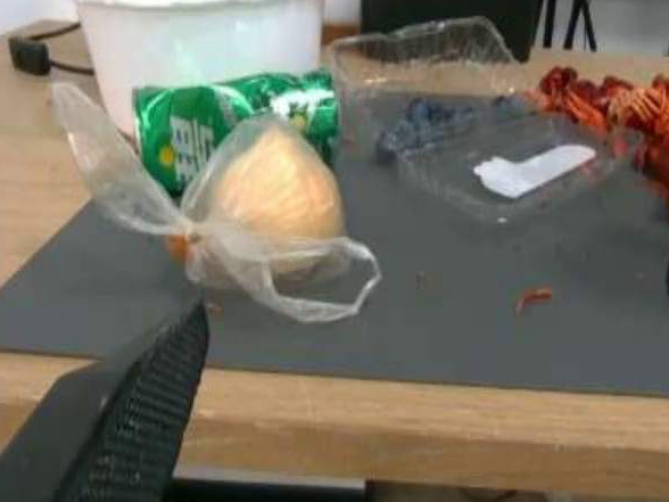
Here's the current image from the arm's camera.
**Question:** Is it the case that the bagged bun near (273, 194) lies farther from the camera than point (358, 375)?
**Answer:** Yep

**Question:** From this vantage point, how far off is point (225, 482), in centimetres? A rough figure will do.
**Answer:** 120 centimetres

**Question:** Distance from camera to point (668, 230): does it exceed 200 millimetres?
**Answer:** Yep

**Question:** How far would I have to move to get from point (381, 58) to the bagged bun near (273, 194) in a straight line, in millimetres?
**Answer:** 241 millimetres

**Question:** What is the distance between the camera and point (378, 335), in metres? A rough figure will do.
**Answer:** 0.28 metres

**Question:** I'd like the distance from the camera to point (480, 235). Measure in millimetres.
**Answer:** 357 millimetres

